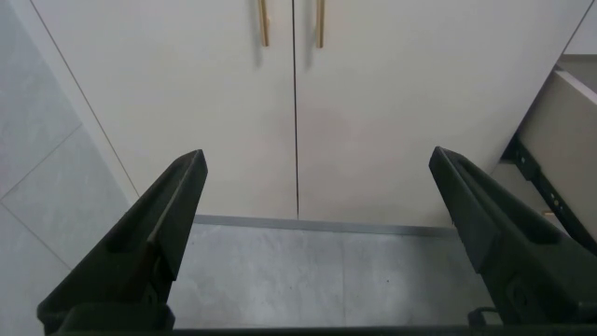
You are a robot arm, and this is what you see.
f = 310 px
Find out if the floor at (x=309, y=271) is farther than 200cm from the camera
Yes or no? no
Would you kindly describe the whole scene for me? The view faces a pair of closed, plain white doors with slim gold-toned handles near the top, standing above a grey tiled floor. Two black gripper fingers reach in from the lower left and lower right. Part of a pale piece with a dark edge can be seen at the right side.
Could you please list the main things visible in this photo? White cabinet doors, brass-coloured handles, grey floor, black gripper fingers
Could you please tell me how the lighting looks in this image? The lighting is soft and rather dim, with no harsh glare.
